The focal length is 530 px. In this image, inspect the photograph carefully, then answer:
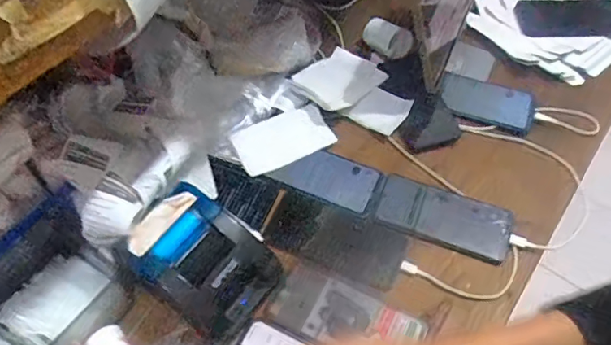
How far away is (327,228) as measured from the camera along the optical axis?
2.196 feet

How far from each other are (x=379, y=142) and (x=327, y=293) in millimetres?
233

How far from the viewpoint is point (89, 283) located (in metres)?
0.604

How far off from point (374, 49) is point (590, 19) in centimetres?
41.2

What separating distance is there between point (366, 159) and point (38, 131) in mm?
397

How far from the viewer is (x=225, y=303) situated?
57.6 centimetres

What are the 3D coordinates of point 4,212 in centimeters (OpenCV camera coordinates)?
(-31.6, 4.2, 56.0)

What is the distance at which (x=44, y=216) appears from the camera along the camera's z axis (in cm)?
58.9

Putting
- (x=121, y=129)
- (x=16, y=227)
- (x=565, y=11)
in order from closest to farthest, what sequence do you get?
(x=16, y=227)
(x=121, y=129)
(x=565, y=11)

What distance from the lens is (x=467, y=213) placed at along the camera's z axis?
67.6cm

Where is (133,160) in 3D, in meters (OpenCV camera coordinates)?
(-0.195, -0.013, 0.603)

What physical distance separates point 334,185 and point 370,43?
0.256 metres

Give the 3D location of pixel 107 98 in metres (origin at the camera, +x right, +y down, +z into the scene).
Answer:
(-0.239, -0.090, 0.644)

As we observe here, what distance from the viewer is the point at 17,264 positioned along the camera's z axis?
1.902ft

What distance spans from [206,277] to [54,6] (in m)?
0.331

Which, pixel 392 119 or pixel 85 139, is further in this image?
pixel 392 119

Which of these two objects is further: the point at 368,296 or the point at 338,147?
the point at 338,147

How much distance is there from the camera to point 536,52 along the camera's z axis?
0.843m

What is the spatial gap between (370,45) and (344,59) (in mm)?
57

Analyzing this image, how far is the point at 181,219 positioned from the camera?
572 millimetres

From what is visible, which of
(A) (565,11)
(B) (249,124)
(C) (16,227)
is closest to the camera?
(C) (16,227)

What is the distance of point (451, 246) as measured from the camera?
2.150ft

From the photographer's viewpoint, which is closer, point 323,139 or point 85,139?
point 85,139
